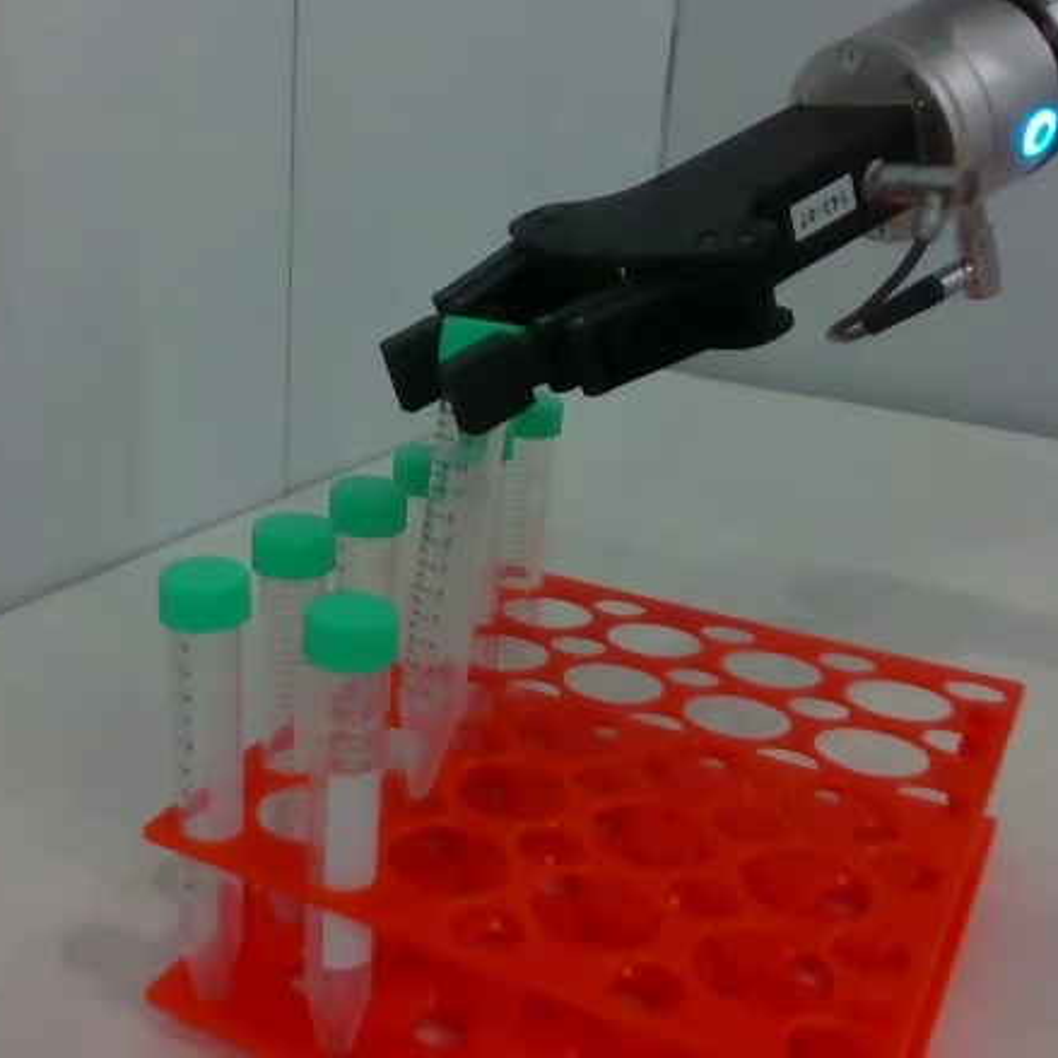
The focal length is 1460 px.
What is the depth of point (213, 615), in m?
0.328
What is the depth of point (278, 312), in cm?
69.0
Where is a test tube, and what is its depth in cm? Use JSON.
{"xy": [203, 589], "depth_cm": 32.7}
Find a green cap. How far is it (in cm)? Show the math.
Pixel: (348, 625)
Edge pixels: (304, 632), (398, 632)
Apparent span = 398 - 304 = 94 px
Actual span ≈ 2.0 cm
Distance from the camera = focal length × actual span / apparent span = 1460 × 2.0 / 94 = 31.1 cm
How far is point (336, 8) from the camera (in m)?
0.669
